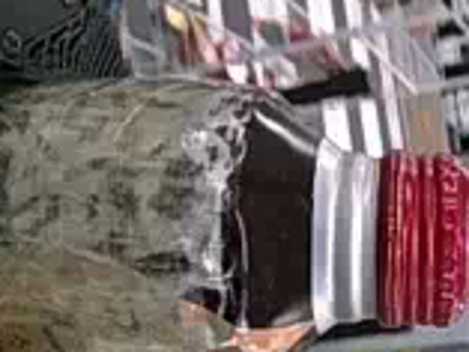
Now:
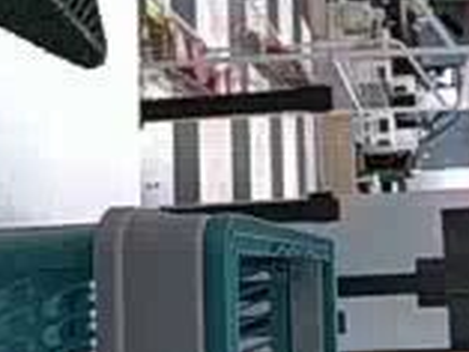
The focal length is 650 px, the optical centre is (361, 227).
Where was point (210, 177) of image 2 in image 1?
hidden
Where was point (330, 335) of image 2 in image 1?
out of view
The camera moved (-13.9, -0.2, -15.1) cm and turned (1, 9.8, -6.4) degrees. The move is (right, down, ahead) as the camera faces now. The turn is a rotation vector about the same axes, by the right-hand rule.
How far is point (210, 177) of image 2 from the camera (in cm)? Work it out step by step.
Same point in image 1: hidden, so can't triangulate
Depth: about 342.7 cm
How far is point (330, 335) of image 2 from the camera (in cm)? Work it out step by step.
Same point in image 1: out of view, so can't triangulate
Depth: about 56.4 cm
